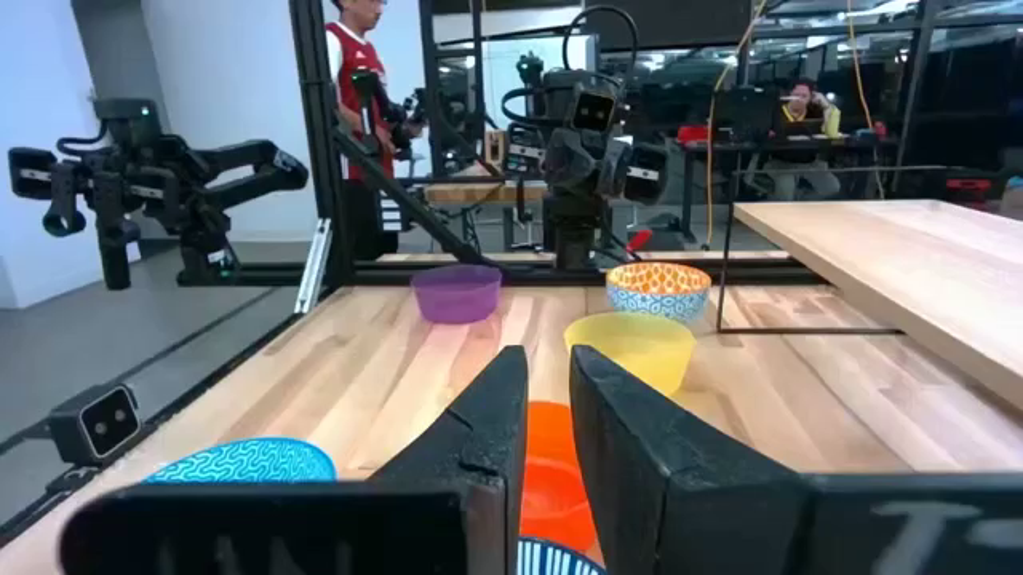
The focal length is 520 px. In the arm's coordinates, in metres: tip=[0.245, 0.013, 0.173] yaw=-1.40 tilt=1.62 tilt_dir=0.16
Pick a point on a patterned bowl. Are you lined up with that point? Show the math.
Patterned bowl: pixel (267, 460)
Going straight down, the gripper lands: below the picture
Error right in the picture ≈ -0.157 m
Error up in the picture ≈ 0.163 m
Picture right, in the arm's axes = (cos(yaw), sin(yaw)) = (cos(-1.40), sin(-1.40)) = (0.170, -0.985)
Picture up, in the arm's axes = (-sin(yaw), cos(yaw)) = (0.985, 0.170)
Move = error right × picture right + error up × picture up = -0.157 × (0.170, -0.985) + 0.163 × (0.985, 0.170) = (0.134, 0.182) m
New position = tip + move = (0.245, 0.013) + (0.134, 0.182) = (0.379, 0.195) m
Distance to move = √(0.134² + 0.182²) = 0.226 m
Lined up (within 0.02 m)? 0.226 ≥ 0.02, so no
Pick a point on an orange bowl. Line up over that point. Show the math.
Orange bowl: pixel (555, 521)
Going straight down, the gripper lands: below the picture
Error right in the picture ≈ 0.010 m
Error up in the picture ≈ 0.130 m
Picture right, in the arm's axes = (cos(yaw), sin(yaw)) = (cos(-1.40), sin(-1.40)) = (0.170, -0.985)
Picture up, in the arm's axes = (-sin(yaw), cos(yaw)) = (0.985, 0.170)
Move = error right × picture right + error up × picture up = 0.010 × (0.170, -0.985) + 0.130 × (0.985, 0.170) = (0.130, 0.012) m
New position = tip + move = (0.245, 0.013) + (0.130, 0.012) = (0.375, 0.025) m
Distance to move = √(0.130² + 0.012²) = 0.131 m
Lined up to begin with (within 0.02 m)? 0.131 ≥ 0.02, so no
